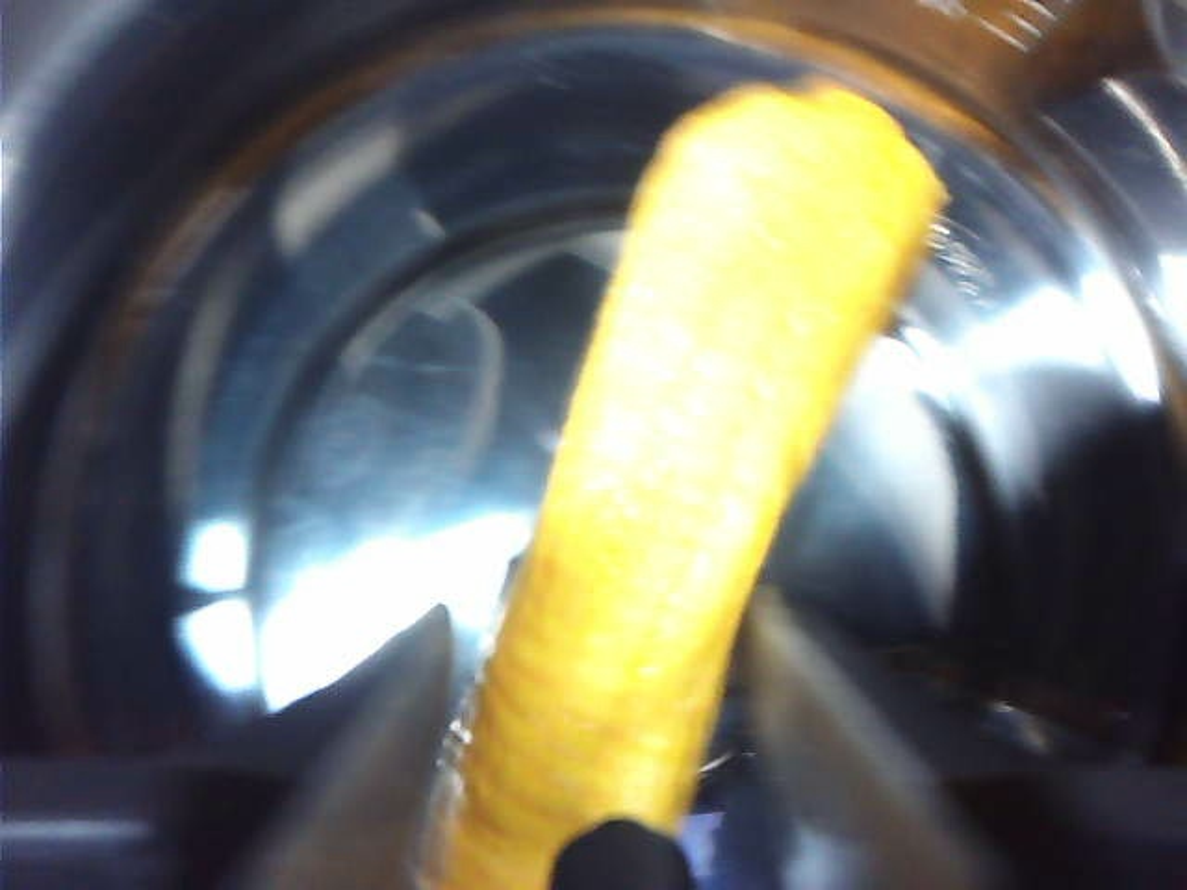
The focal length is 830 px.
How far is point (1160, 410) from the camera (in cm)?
15.1
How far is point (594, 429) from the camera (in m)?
0.109
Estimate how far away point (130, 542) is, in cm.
14.8
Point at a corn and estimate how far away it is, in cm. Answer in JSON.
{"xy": [705, 483], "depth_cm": 10.6}
